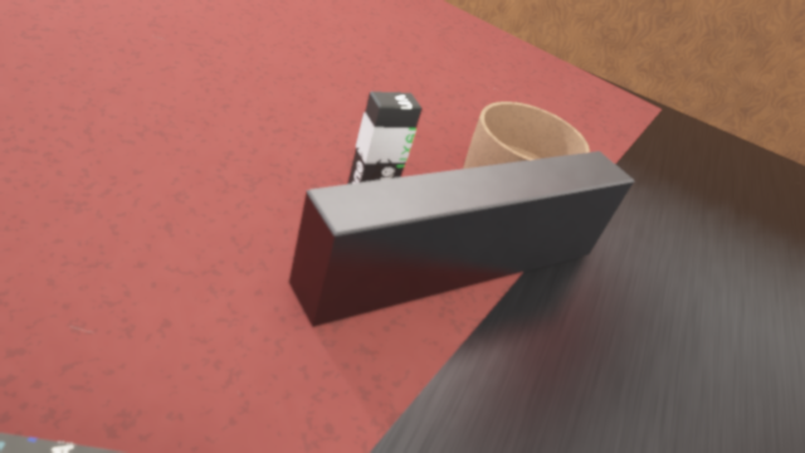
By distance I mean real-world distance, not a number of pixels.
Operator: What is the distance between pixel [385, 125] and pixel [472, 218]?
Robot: approximately 0.060 metres
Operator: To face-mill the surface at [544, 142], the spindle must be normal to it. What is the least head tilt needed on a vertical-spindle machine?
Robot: approximately 87°
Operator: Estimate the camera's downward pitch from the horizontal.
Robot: approximately 38°
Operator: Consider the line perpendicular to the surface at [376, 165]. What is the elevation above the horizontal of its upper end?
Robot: approximately 0°
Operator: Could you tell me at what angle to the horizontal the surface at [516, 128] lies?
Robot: approximately 88°
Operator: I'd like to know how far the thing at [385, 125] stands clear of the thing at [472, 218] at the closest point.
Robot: approximately 0.033 metres
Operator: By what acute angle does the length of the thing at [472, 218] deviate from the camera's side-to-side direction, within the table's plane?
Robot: approximately 30°
